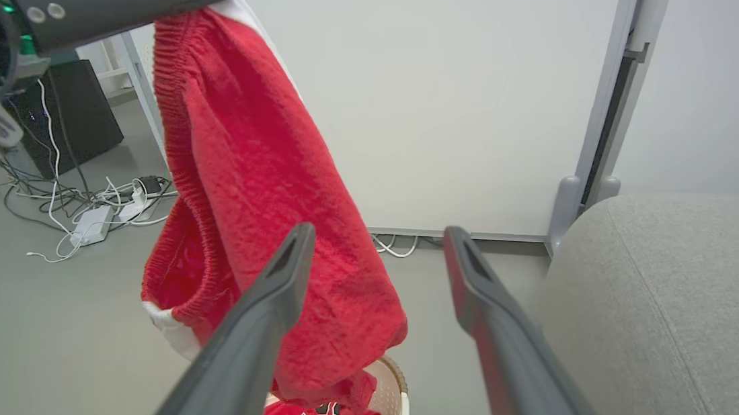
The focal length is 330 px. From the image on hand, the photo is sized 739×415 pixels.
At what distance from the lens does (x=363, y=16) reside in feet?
1.996

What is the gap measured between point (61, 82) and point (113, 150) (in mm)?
395

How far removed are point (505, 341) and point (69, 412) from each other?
85.8cm

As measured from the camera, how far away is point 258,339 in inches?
2.74

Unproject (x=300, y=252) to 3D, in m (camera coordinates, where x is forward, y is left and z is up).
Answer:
(0.093, 0.020, -0.013)

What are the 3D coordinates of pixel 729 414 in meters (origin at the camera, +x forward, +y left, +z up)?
(0.188, -0.239, -0.138)

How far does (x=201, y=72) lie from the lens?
143 mm

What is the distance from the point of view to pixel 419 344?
0.641 metres

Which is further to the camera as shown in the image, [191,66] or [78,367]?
[78,367]

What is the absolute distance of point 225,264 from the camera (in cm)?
15.8

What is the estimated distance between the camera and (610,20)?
527 mm

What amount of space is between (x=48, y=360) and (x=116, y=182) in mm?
994

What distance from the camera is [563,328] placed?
412mm

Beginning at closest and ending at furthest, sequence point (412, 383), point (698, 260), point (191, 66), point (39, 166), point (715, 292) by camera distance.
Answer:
point (191, 66) → point (715, 292) → point (698, 260) → point (412, 383) → point (39, 166)

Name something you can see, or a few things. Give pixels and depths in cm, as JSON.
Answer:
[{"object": "black box", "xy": [82, 106], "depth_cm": 168.5}, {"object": "seat", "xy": [693, 315], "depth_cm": 25.1}, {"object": "power strip", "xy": [89, 213], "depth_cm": 116.6}, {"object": "hanging garment", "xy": [257, 180], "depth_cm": 15.3}]

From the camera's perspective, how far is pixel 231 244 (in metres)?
0.150

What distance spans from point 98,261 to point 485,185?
3.643 feet

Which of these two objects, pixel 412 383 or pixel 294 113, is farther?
pixel 412 383
